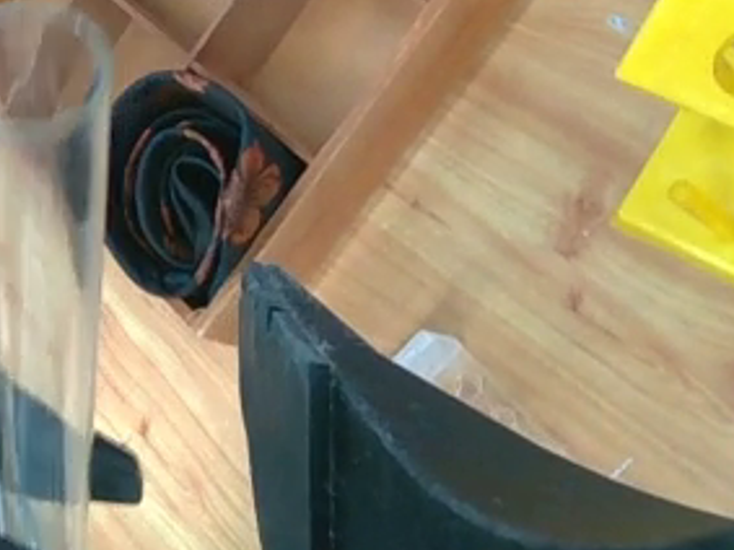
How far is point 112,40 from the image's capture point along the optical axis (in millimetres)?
567

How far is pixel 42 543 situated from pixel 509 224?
0.31 m

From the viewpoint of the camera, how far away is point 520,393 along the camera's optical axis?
0.47m

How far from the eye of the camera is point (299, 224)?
1.554 ft

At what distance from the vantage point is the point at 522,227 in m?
0.47

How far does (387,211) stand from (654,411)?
13.0cm

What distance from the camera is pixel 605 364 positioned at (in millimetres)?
456

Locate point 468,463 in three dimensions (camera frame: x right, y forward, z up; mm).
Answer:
(7, 87, -13)

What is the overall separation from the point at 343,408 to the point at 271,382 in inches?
0.98

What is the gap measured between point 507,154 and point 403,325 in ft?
0.27

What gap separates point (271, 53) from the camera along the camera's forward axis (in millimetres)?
530

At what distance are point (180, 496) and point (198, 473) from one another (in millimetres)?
15

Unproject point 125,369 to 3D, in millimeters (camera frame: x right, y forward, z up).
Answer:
(-118, 545, -47)

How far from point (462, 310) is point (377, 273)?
0.132ft

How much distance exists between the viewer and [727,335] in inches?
17.33

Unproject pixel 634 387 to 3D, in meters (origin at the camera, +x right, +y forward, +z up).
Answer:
(0.093, 0.450, -0.039)

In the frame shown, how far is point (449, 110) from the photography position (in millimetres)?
494

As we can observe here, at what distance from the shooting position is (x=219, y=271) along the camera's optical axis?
46.4cm
